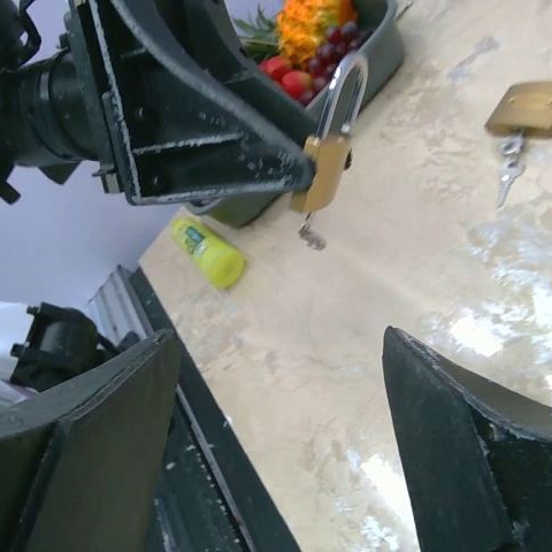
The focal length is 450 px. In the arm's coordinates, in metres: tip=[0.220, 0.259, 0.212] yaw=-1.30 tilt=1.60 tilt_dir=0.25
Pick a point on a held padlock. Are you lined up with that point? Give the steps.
Held padlock: at (326, 167)
Where the gripper would land if it went straight down: (490, 488)
Offset right in the image ≈ 0.025 m, after correcting for the viewing angle (in raw pixels, the point is left of the landing spot)
Offset up in the image ≈ 0.075 m
Image right, in the arm's axes = (cos(yaw), sin(yaw)) = (cos(-1.30), sin(-1.30)) = (0.267, -0.964)
Image up, in the arm's axes = (-sin(yaw), cos(yaw)) = (0.964, 0.267)
Move = offset right × image right + offset up × image up = 0.025 × (0.267, -0.964) + 0.075 × (0.964, 0.267) = (0.079, -0.004) m
New position = tip + move = (0.220, 0.259) + (0.079, -0.004) = (0.299, 0.255) m
Length of the move = √(0.079² + (-0.004)²) = 0.079 m
Lined up (within 0.02 m)? 0.079 ≥ 0.02, so no
